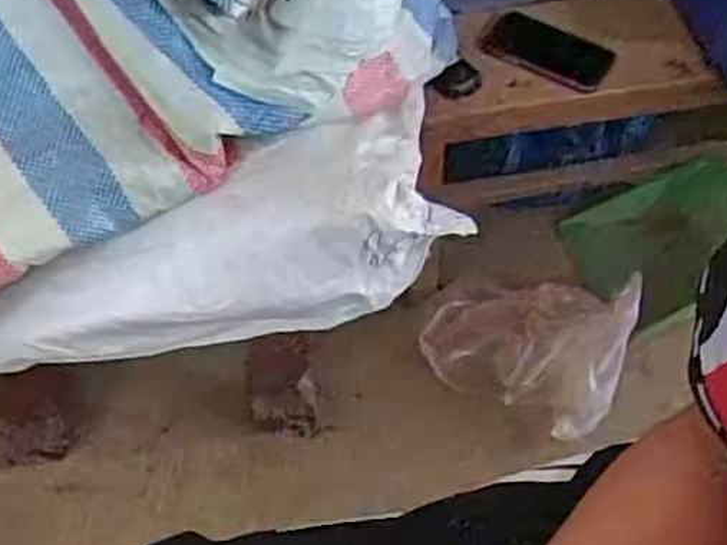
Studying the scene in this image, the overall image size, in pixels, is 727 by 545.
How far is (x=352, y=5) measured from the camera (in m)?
0.759

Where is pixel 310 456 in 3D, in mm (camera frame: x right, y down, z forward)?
(-77, 269, 1302)

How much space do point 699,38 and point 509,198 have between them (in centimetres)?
39.4

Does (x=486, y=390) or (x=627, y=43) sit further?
(x=486, y=390)

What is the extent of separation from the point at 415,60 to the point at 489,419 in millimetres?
603

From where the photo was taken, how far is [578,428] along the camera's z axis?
1.319 metres

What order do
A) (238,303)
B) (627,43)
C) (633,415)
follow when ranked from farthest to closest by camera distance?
(633,415) > (627,43) > (238,303)

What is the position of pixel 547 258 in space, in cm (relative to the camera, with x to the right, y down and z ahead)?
(30.8, -2.3, 151.4)

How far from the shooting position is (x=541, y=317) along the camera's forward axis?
137.0cm

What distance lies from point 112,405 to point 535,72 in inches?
29.35

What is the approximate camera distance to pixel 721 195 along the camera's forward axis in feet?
5.061

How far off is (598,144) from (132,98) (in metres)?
0.915

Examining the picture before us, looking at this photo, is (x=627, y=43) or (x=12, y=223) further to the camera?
(x=627, y=43)

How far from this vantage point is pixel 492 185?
148.6 centimetres

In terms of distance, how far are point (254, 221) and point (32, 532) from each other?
670 millimetres

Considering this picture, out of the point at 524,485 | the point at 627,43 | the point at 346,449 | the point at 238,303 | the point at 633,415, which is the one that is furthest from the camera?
the point at 633,415

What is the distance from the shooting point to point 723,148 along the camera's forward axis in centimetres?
155.0

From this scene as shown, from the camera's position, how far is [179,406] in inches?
51.04

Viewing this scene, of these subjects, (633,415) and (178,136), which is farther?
(633,415)

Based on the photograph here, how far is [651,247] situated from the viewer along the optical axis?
4.981 ft

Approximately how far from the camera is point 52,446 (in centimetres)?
127.0

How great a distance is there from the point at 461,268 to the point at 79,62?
0.726 metres

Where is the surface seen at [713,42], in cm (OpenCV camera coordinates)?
(47.5, -31.2, 123.2)
